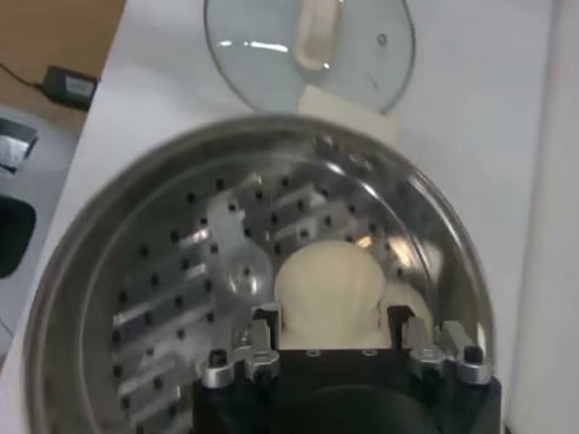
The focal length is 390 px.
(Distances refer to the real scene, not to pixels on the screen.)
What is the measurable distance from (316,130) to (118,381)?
231mm

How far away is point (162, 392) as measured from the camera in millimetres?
292

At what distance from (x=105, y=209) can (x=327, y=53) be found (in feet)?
1.074

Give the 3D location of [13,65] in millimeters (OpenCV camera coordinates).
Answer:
(-770, -424, 1138)

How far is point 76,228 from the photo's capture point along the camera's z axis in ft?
0.763

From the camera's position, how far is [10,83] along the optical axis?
3.708ft

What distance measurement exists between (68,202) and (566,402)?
2.033 ft

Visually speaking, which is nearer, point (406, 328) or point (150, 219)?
point (406, 328)

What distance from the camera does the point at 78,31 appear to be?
1189 mm

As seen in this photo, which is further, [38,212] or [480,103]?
[38,212]

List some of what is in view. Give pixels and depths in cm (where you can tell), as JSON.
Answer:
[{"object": "basket", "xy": [87, 271], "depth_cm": 28.3}, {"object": "baozi", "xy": [329, 283]}]

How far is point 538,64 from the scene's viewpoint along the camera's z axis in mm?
570

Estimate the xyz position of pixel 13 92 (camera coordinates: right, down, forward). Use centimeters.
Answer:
(-76.4, -34.5, 112.7)

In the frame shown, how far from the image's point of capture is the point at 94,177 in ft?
1.483

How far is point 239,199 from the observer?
32.2cm

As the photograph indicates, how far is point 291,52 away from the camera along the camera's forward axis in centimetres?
50.8

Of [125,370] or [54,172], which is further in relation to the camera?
[54,172]

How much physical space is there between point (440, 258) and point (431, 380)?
6.57 inches
